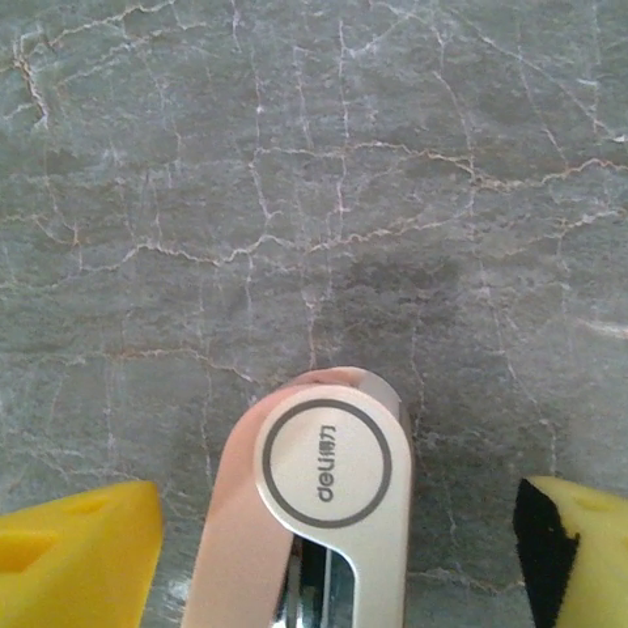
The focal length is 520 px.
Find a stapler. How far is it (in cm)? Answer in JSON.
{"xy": [304, 543], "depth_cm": 8.9}
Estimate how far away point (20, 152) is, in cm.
11.7
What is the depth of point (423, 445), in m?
0.11
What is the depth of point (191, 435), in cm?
11.3
